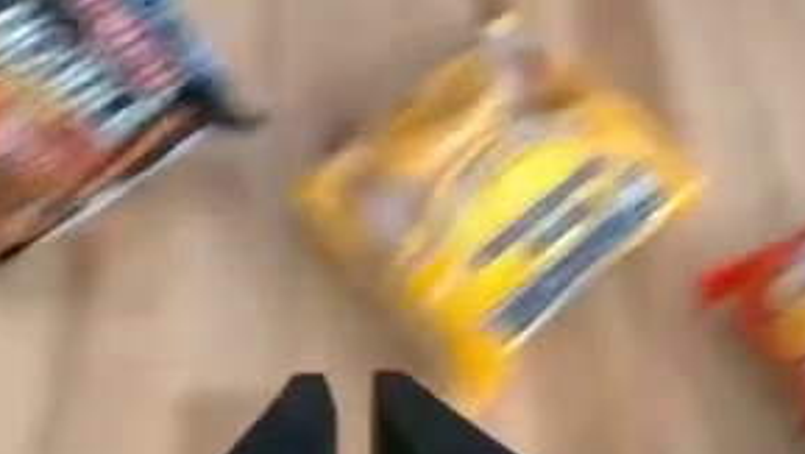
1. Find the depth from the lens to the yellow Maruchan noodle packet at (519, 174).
Approximately 13.6 inches
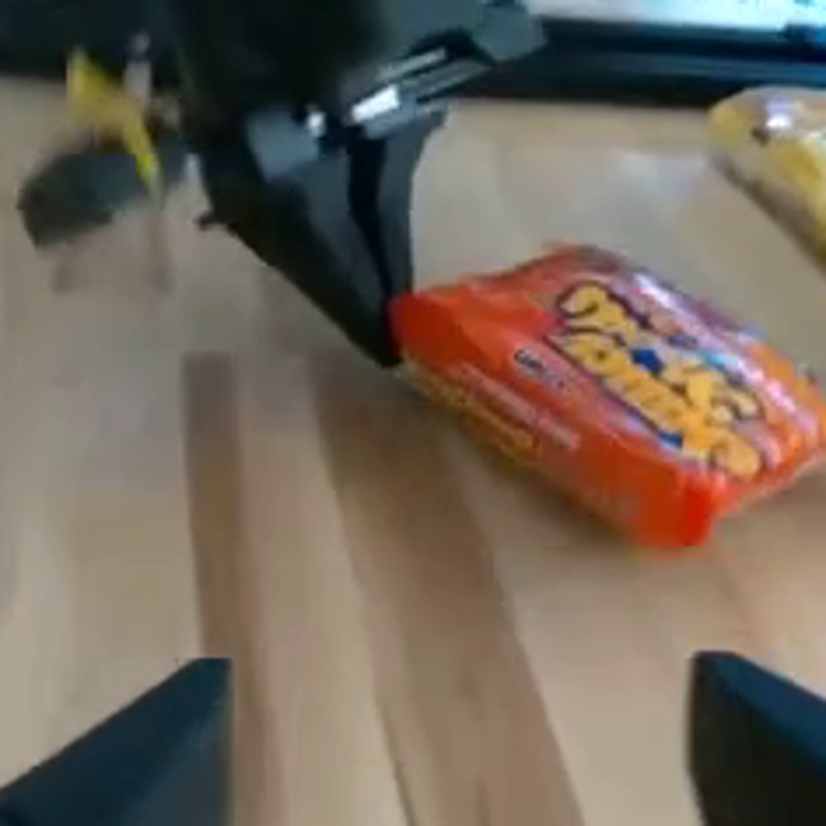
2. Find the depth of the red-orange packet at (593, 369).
Approximately 13.4 inches
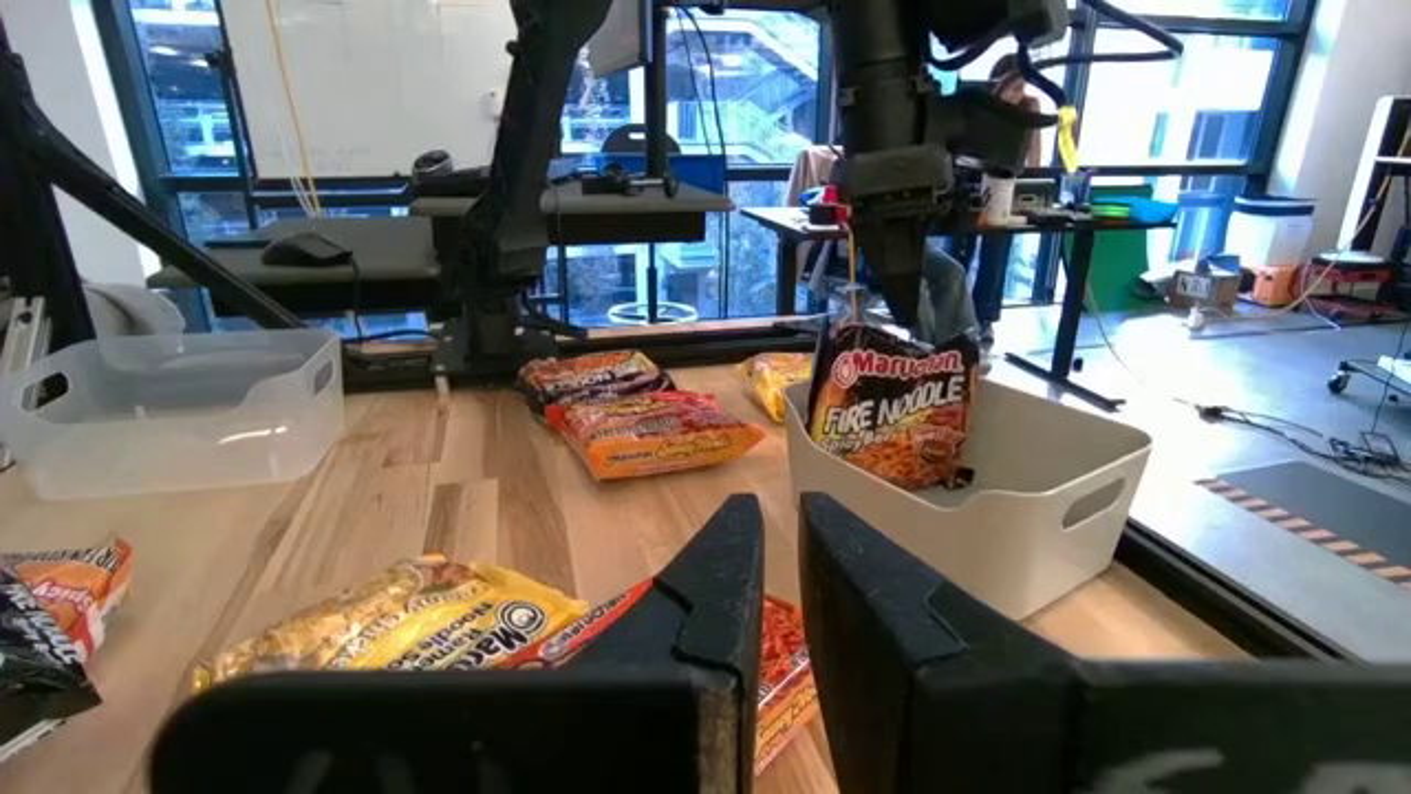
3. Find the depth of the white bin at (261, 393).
Approximately 19.6 inches
